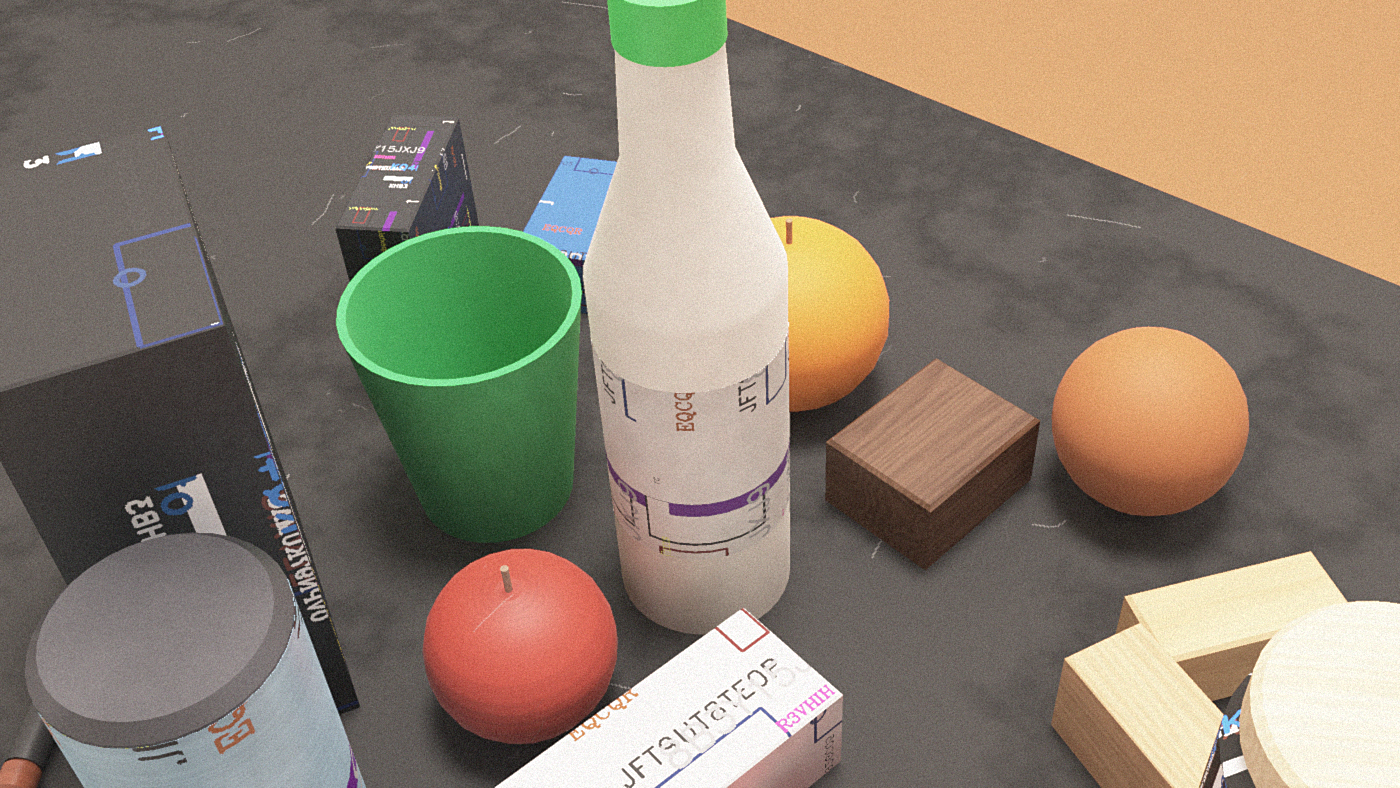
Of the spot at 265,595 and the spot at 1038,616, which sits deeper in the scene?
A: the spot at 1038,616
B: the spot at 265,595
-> A
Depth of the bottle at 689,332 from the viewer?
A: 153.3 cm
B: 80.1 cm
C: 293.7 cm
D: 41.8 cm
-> D
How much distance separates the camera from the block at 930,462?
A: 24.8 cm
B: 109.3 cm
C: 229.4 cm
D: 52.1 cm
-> D
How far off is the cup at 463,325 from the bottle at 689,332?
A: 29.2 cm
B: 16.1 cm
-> B
